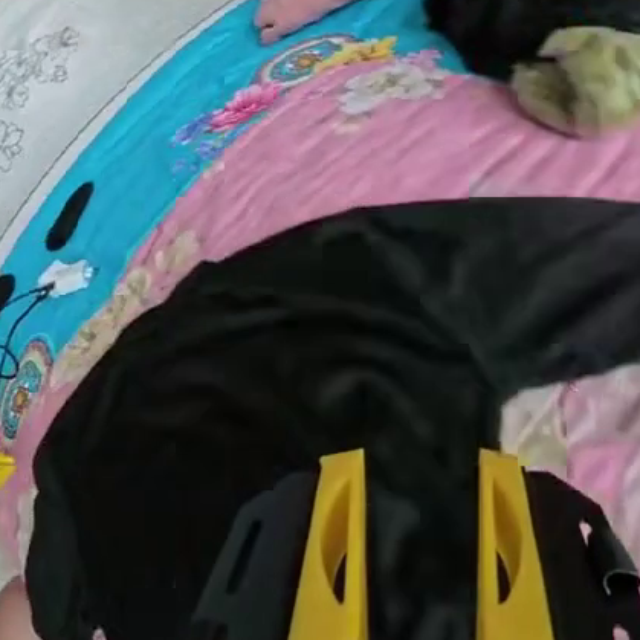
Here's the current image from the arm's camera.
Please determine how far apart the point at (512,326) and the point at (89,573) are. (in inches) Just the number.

18.8

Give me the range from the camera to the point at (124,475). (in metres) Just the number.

0.403

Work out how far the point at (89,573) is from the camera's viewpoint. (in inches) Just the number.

14.8

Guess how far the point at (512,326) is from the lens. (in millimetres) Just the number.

306

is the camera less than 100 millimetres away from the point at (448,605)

no

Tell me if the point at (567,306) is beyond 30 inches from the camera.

no

